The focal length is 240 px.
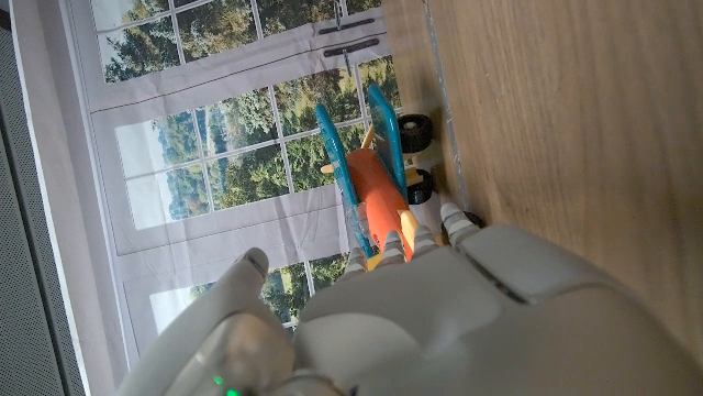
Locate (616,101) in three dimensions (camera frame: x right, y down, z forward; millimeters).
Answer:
(113, -39, 102)

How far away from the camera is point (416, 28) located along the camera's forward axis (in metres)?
0.333

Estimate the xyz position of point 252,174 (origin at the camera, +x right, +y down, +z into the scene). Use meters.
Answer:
(-0.222, -0.065, 0.576)

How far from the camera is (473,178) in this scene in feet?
0.834

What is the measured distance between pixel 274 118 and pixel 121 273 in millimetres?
518

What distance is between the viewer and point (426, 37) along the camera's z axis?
1.004 ft

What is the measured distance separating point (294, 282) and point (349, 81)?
1.451ft

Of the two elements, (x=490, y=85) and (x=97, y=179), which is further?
(x=97, y=179)

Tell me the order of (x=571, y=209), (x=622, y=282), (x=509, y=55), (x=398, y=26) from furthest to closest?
(x=398, y=26) > (x=509, y=55) > (x=571, y=209) > (x=622, y=282)

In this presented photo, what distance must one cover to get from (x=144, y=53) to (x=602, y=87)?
32.49 inches

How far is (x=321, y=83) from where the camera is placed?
1.828ft

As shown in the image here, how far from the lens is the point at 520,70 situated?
154 millimetres

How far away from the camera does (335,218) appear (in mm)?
568

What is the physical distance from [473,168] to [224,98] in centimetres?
56.5

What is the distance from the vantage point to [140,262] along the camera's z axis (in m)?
0.601

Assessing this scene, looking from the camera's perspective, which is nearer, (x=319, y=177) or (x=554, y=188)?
(x=554, y=188)

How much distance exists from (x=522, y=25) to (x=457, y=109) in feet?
0.374

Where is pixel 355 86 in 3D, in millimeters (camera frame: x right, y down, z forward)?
(21, -246, 555)

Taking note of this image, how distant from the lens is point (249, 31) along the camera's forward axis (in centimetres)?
56.6

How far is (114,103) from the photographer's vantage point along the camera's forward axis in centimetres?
60.1

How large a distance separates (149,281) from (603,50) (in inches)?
31.68

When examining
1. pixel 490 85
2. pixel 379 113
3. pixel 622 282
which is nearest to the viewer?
pixel 622 282
